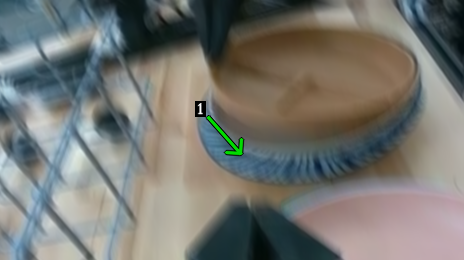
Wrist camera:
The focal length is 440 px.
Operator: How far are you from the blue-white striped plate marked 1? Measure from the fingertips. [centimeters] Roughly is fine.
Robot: 28 cm
